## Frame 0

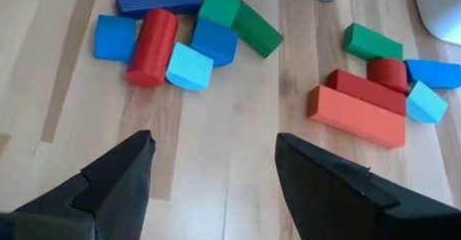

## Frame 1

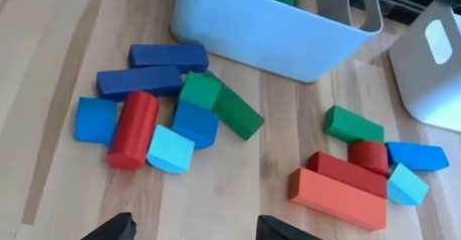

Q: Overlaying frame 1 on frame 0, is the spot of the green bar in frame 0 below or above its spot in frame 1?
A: Above
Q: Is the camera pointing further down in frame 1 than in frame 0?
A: No
